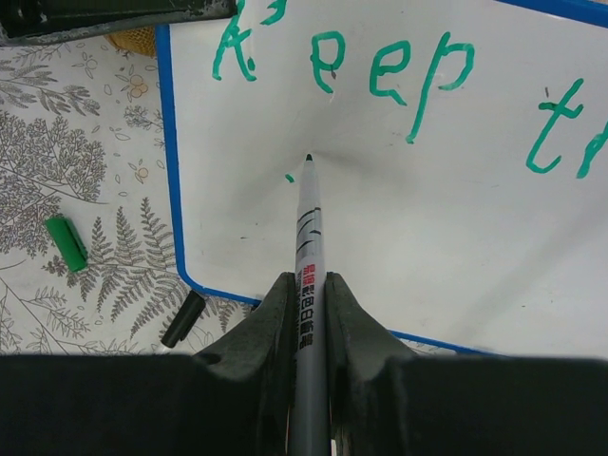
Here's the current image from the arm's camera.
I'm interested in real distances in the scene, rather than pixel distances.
Prompt: Straight-line distance, the spot at pixel (307,356) to the spot at pixel (157,224)?
Response: 230 millimetres

Prompt: From the viewpoint of this shot, is the spot at pixel (93,280) under 600 millimetres away? Return a boolean.
Response: true

Prompt: If you measured from the camera, would the spot at pixel (307,356) or the spot at pixel (555,159) be closer?
Response: the spot at pixel (307,356)

Prompt: What's the distance to the spot at pixel (292,156) from the camera position?
Response: 195 millimetres

Prompt: Compute the depth of the spot at pixel (157,224) in camera coordinates.
Response: 305 millimetres

Prompt: I'm wondering how far the spot at pixel (335,180) is from the spot at pixel (555,159).
Response: 96 millimetres

Prompt: Camera-wise, the spot at pixel (335,180) or the spot at pixel (579,334), which is closer?
Response: the spot at pixel (335,180)

